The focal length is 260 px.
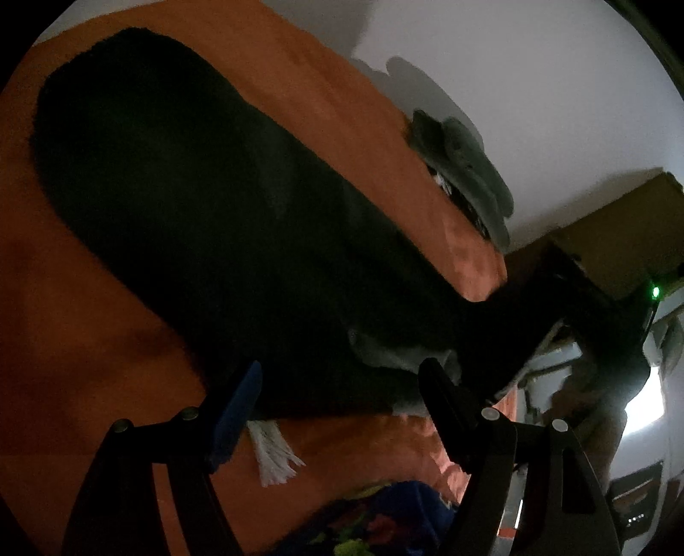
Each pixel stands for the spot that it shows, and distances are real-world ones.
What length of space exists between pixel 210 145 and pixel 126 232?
11.6 cm

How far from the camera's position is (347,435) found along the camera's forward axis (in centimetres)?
22.1

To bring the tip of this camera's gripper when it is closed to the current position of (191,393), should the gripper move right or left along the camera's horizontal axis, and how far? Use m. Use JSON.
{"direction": "left", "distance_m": 0.105}

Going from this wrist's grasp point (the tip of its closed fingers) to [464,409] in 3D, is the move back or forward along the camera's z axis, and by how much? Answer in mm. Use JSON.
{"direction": "back", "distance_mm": 50}

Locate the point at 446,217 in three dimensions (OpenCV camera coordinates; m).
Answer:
(0.237, -0.165, 0.543)

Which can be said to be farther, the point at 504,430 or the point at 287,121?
the point at 287,121

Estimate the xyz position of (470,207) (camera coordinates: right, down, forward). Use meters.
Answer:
(0.364, -0.234, 0.650)

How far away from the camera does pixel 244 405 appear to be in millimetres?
93

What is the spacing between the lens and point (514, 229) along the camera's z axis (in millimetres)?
1090

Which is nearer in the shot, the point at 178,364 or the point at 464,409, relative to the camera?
the point at 464,409

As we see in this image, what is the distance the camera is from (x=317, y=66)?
416 mm

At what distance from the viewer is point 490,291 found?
1.931ft

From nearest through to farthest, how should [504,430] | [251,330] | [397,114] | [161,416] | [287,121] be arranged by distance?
[504,430] < [161,416] < [251,330] < [287,121] < [397,114]

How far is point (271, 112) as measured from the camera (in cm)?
28.1

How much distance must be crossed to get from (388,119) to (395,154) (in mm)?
159

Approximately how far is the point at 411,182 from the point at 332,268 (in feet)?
1.06

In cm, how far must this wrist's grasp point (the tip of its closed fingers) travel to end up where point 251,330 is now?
8.8

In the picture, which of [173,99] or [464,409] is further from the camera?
[173,99]

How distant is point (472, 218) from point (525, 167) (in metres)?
0.53

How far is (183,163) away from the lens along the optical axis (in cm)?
17.6

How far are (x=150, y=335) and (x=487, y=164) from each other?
807 mm

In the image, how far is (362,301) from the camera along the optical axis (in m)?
0.27

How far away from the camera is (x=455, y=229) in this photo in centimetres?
55.8

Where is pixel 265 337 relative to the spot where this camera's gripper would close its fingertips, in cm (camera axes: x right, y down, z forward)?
(-5.8, 0.0, 6.1)

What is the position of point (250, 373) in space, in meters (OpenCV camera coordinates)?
(-0.040, 0.036, 0.106)

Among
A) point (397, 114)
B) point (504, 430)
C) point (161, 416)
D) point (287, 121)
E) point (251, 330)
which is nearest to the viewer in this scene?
point (504, 430)

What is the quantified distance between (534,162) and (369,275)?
42.09 inches
